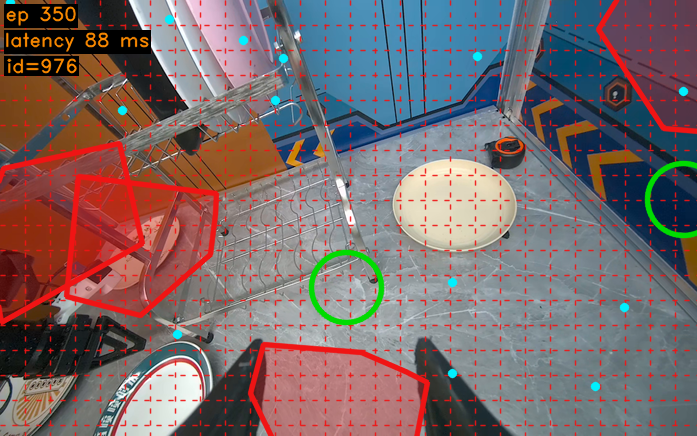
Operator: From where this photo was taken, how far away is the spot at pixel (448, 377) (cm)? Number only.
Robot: 7.1
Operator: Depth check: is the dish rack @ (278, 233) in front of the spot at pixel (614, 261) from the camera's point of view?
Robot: no
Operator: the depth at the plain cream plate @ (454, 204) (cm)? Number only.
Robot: 45.2
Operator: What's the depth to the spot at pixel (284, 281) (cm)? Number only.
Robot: 46.1
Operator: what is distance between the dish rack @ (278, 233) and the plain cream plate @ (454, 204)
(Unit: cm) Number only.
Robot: 36.4
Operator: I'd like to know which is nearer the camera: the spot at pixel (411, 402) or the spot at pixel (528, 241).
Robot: spot at pixel (411, 402)
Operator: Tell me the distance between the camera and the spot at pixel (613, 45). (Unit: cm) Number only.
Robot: 36.1
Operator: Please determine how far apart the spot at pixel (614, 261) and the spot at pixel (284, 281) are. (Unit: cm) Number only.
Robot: 49.9
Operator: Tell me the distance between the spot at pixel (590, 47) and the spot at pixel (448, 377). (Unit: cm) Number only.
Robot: 57.0
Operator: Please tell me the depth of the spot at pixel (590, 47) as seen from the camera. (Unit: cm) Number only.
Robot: 39.2
